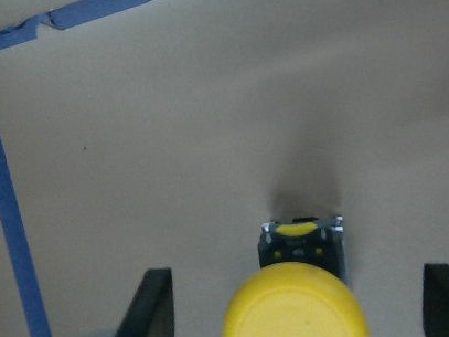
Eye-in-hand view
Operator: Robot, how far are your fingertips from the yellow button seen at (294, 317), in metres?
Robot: 0.009m
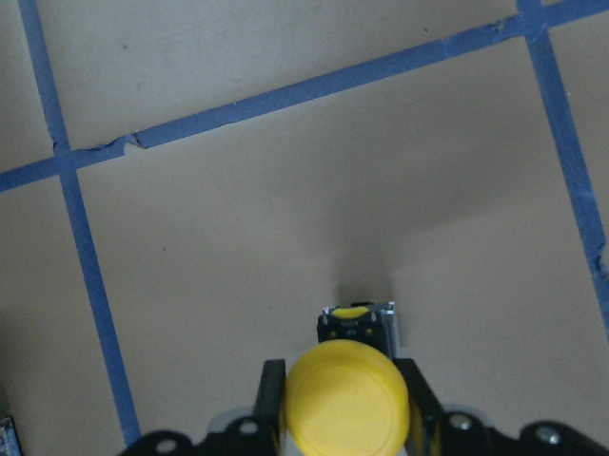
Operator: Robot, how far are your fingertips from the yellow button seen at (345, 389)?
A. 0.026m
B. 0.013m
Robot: A.
